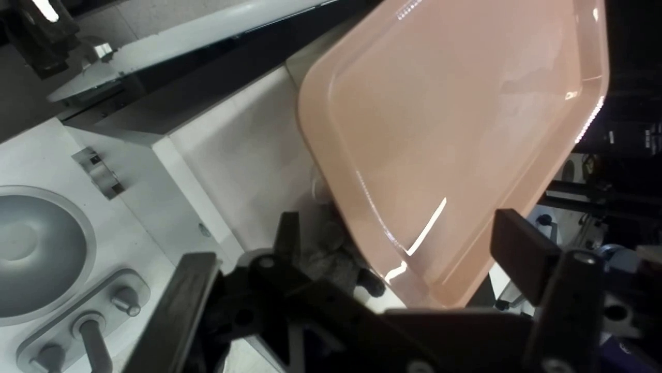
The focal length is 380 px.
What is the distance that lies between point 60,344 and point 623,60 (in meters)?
2.085

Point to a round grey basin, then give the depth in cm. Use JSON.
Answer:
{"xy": [30, 253], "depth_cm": 46.3}

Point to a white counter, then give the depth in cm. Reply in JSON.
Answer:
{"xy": [30, 155], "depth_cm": 43.0}

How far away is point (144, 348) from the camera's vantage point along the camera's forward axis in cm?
8.5

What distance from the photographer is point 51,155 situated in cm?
44.1

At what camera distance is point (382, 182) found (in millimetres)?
156

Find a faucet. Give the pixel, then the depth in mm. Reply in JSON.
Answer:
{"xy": [95, 342], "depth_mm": 427}

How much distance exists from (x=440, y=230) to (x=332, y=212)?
0.059m

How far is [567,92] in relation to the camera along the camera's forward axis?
24.7 cm

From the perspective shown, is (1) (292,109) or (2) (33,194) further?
(2) (33,194)

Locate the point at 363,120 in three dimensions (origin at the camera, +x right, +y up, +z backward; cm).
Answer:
(1.3, 2.5, -14.4)

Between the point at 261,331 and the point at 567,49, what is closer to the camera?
the point at 261,331

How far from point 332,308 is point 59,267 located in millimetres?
509

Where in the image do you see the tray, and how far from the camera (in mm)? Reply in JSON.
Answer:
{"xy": [445, 119], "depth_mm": 176}

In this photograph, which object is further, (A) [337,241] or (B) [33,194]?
(B) [33,194]

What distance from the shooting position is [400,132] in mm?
159

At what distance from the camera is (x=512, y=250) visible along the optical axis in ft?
0.500

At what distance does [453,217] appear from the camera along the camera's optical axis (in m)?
0.193

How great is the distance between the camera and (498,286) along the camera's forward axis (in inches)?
14.84

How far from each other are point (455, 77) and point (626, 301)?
110mm

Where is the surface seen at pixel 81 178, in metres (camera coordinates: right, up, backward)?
(-0.299, 0.010, -0.458)
